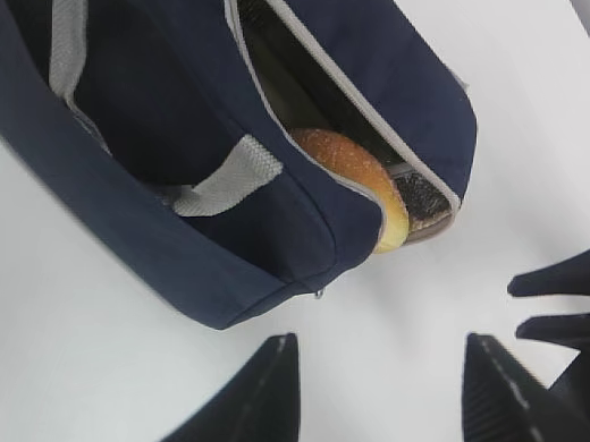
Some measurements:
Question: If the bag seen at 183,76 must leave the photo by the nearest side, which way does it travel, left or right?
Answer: Left

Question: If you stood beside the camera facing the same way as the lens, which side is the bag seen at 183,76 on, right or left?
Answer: Left

